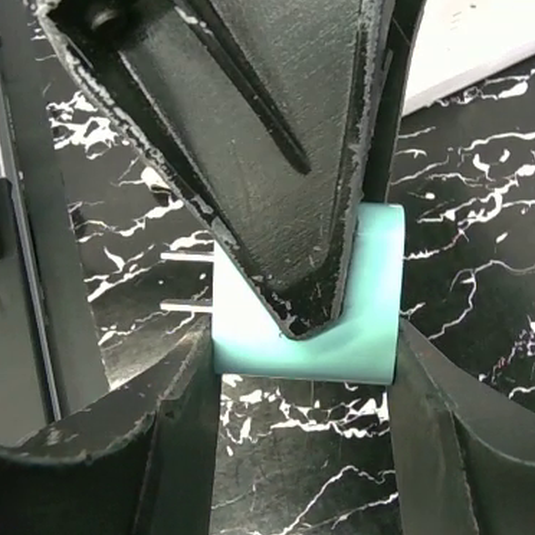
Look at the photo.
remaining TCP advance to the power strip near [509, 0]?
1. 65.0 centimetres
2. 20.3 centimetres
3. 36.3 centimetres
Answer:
3.
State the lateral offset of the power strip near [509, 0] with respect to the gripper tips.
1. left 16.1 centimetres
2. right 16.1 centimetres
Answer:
2.
